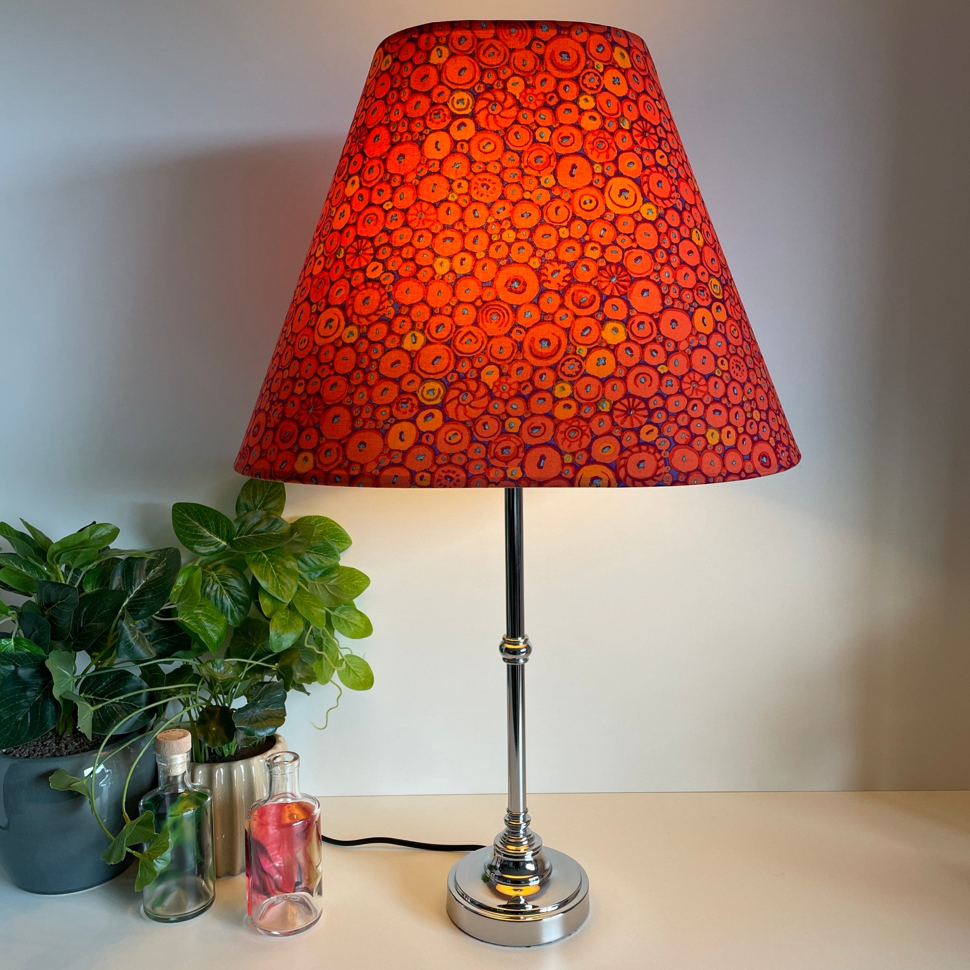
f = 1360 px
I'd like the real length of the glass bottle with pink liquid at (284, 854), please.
About 0.140 m
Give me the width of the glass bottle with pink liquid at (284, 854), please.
About 0.054 m
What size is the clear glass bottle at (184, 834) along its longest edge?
About 0.145 m
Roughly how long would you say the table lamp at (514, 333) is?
About 0.598 m
